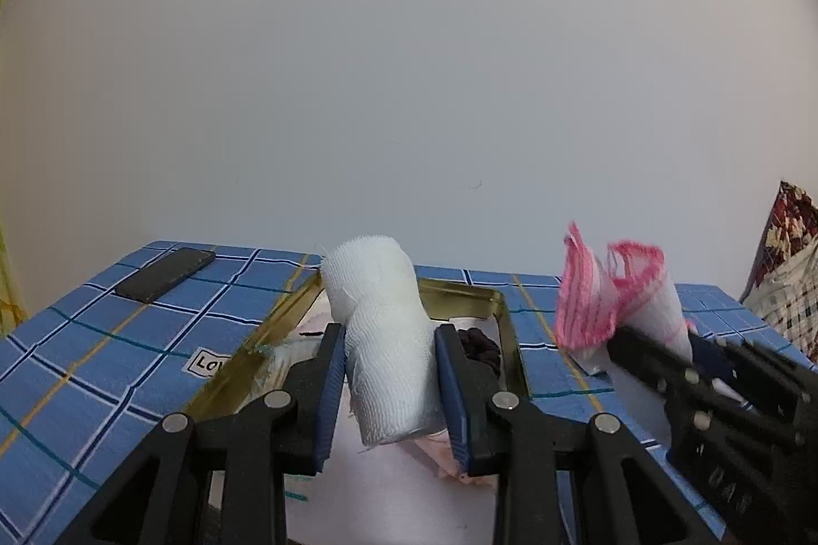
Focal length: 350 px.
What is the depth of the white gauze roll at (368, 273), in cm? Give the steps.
True span ~ 3.4 cm
Endpoints: (325, 289), (409, 259)
Span in pixels = sqrt((409 - 325)**2 + (289 - 259)**2) = 89 px
Distance from the camera = focal length * true span / span in pixels = 350 * 3.4 / 89 = 13.4 cm
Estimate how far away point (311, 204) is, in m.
0.48
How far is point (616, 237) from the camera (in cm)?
47.5
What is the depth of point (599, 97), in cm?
40.5
